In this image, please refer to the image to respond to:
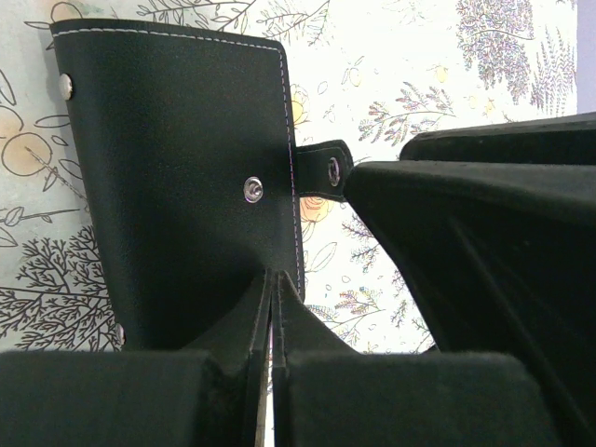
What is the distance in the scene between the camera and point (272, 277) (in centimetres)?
13.6

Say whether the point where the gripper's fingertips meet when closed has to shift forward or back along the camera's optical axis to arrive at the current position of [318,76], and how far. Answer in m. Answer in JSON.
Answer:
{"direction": "forward", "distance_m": 0.035}

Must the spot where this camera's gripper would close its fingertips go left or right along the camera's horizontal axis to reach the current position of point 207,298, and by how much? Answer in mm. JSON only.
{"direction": "left", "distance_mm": 20}

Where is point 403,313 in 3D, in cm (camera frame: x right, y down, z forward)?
(6.2, 5.3, 24.0)

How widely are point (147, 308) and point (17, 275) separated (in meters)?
0.04

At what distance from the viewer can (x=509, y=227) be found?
79mm

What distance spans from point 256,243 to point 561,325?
9.2 centimetres

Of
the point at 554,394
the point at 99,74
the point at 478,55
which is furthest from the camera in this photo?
the point at 478,55

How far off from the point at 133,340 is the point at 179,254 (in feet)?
0.09

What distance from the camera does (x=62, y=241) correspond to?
4.47 inches

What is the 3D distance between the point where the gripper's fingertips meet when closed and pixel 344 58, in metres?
0.12

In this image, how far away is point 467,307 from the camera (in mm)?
97

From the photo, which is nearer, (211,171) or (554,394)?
(554,394)

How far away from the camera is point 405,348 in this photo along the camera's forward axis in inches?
9.60

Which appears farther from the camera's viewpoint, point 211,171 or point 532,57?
point 532,57

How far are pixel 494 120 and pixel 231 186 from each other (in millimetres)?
267

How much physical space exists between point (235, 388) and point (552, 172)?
0.217 ft

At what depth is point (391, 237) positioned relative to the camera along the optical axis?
109mm

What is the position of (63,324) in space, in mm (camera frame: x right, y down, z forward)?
(-69, 30, 114)

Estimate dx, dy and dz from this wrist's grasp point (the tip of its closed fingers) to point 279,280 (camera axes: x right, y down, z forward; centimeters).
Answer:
(0.3, -0.2, -1.8)

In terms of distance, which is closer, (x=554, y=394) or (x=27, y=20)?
(x=554, y=394)

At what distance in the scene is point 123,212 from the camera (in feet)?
0.36

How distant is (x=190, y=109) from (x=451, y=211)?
0.08m

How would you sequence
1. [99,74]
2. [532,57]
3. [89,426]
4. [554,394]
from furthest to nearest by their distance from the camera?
[532,57] > [99,74] > [554,394] > [89,426]

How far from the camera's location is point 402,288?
0.24 metres

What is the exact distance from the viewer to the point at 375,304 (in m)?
0.22

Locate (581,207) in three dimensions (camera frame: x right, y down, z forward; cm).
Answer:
(4.4, -0.3, 6.4)
